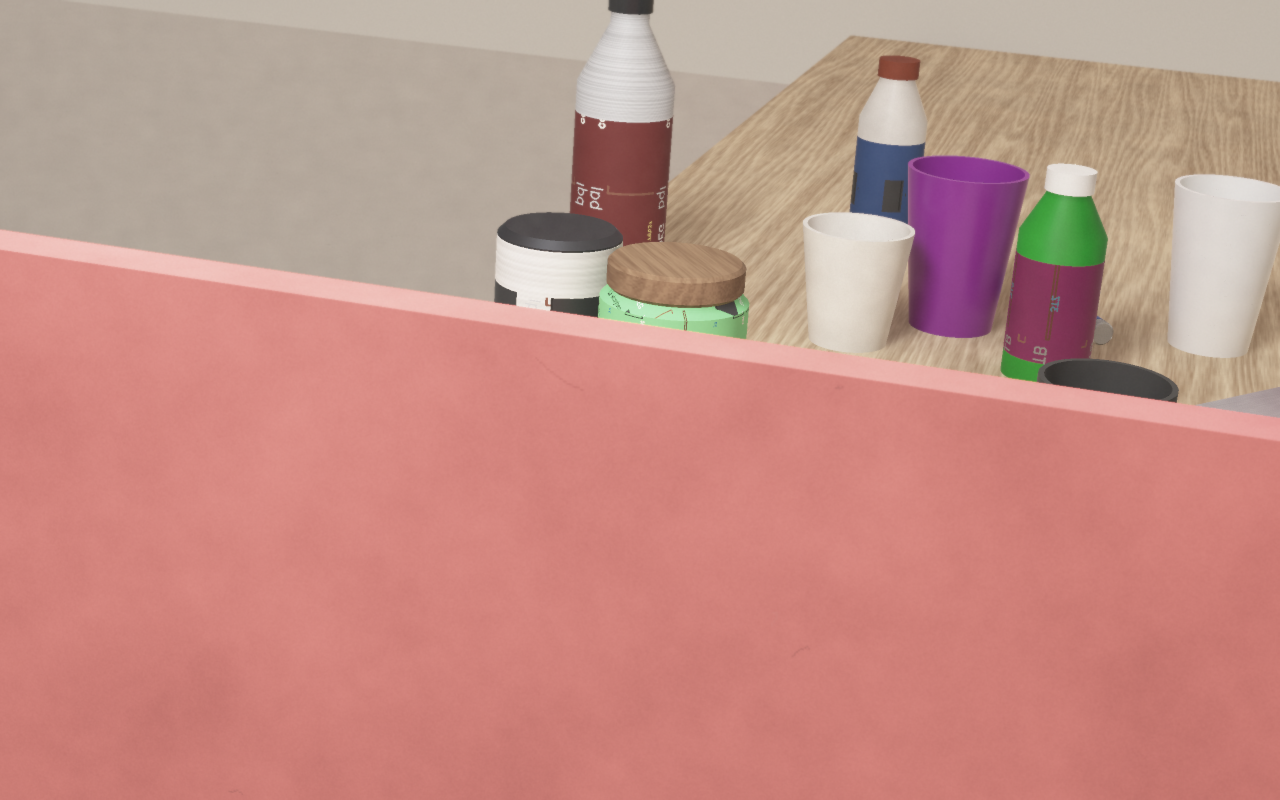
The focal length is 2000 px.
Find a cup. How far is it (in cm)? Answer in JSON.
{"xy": [960, 241], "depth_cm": 128.6}
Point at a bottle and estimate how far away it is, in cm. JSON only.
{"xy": [1056, 276], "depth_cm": 120.7}
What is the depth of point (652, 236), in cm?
135.2
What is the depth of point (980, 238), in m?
1.286
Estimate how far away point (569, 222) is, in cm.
105.3
